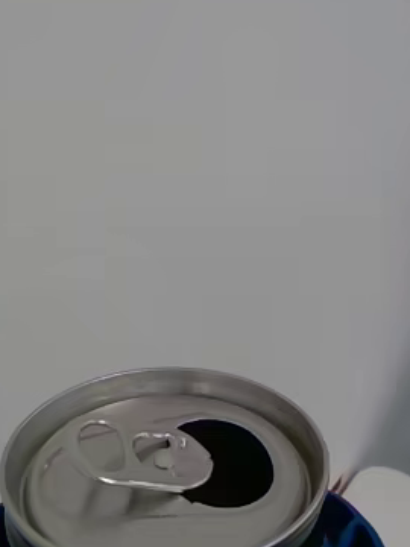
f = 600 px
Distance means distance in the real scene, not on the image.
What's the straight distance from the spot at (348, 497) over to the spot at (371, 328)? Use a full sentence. The Euclidean distance from the spot at (348, 497) to the spot at (371, 328) measures 23.5 centimetres.
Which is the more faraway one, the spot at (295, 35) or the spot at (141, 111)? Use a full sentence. Comparing the spot at (295, 35) with the spot at (141, 111), the object at greater depth is the spot at (295, 35).
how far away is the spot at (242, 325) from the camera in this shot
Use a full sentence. The scene depth at the spot at (242, 325) is 33.1 centimetres.
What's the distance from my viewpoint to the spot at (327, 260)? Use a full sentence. In this image, the depth of the spot at (327, 260) is roughly 40.6 centimetres.
